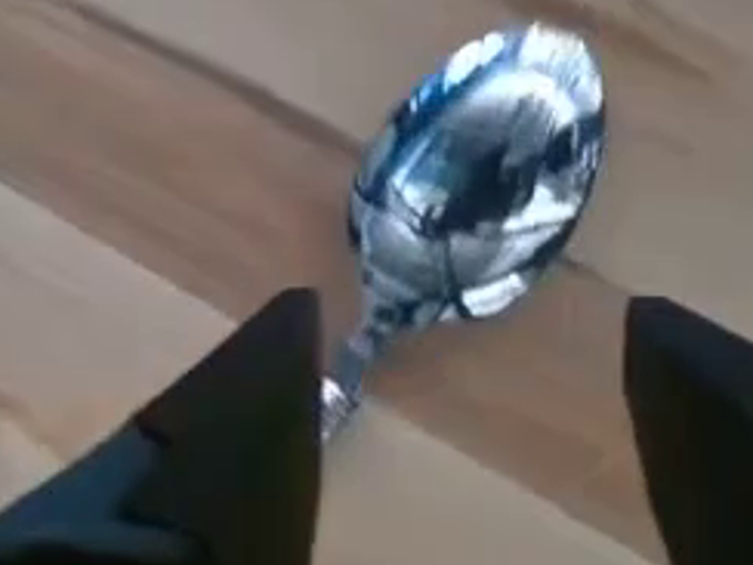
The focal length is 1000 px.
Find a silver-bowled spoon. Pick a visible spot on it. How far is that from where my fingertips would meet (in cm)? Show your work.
Where the fingertips would meet: at (501, 329), depth: about 10.9 cm
Silver-bowled spoon: at (479, 165), depth: about 15.8 cm
Forward = object depth - fingertip depth = 15.8 - 10.9 = 4.9 cm
Right of the fingertips: about 0.1 cm
Down from the fingertips: about -1.8 cm
Straight-line distance = sqrt(forward^2 + right^2 + down^2) = sqrt(4.9^2 + 0.1^2 + (-1.8)^2) = 5.2 cm
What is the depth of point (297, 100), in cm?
17.3
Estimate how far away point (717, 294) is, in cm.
16.1
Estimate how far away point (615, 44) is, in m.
0.15
